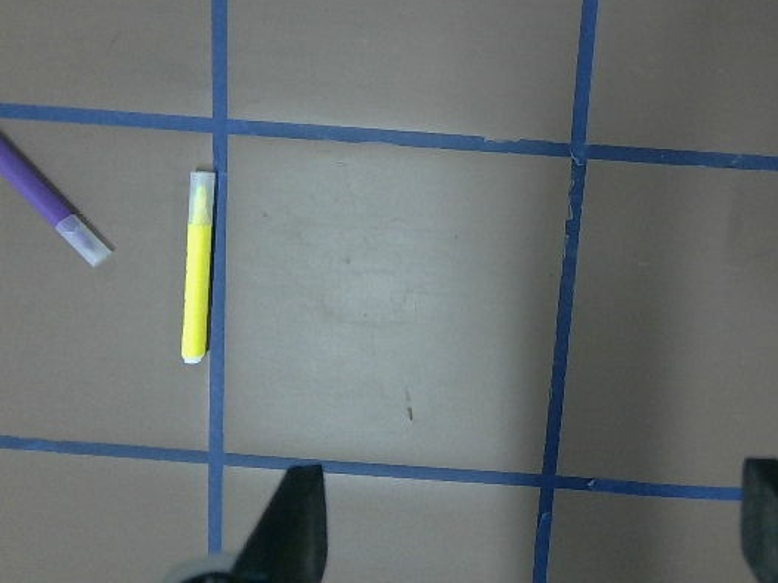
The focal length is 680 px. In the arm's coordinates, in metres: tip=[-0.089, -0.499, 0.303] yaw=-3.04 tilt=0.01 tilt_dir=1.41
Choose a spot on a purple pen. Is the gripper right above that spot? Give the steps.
Purple pen: at (18, 170)
Spot straight below the gripper: (499, 259)
Error right in the picture ≈ -0.321 m
Error up in the picture ≈ 0.069 m
Picture right, in the arm's axes = (cos(yaw), sin(yaw)) = (cos(-3.04), sin(-3.04)) = (-0.995, -0.101)
Picture up, in the arm's axes = (-sin(yaw), cos(yaw)) = (0.101, -0.995)
Move = error right × picture right + error up × picture up = -0.321 × (-0.995, -0.101) + 0.069 × (0.101, -0.995) = (0.326, -0.036) m
Goal = tip + move = (-0.089, -0.499) + (0.326, -0.036) = (0.237, -0.535) m
Distance to move = √(0.326² + (-0.036)²) = 0.328 m
Lined up (within 0.02 m)? 0.328 ≥ 0.02, so no
